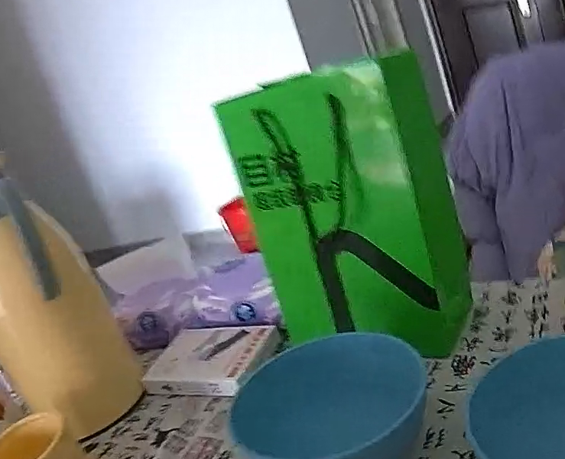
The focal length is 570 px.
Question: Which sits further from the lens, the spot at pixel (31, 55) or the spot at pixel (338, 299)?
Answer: The spot at pixel (31, 55)

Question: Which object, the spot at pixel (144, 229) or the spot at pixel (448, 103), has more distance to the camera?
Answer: The spot at pixel (448, 103)

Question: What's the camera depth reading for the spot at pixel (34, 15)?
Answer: 338 cm

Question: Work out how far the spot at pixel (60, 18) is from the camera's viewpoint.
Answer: 329 cm

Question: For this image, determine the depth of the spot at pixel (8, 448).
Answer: 47 cm

